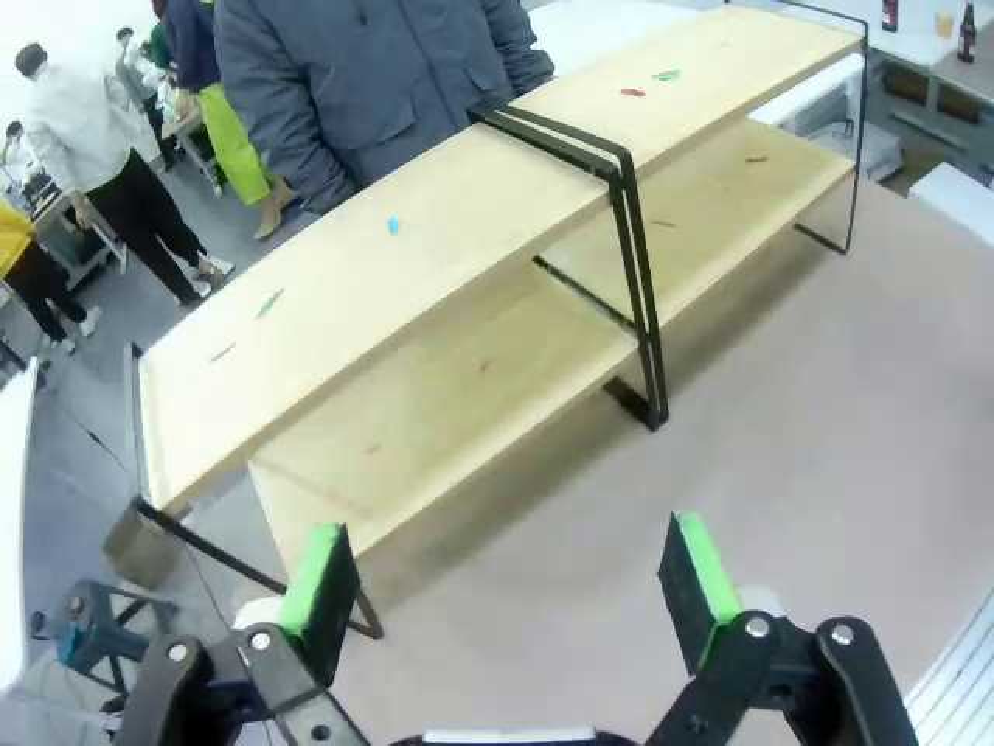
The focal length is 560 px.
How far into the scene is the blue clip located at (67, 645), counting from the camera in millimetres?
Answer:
1227
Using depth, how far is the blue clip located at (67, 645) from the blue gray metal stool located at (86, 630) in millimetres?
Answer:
108
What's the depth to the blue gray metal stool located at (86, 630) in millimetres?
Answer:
1253
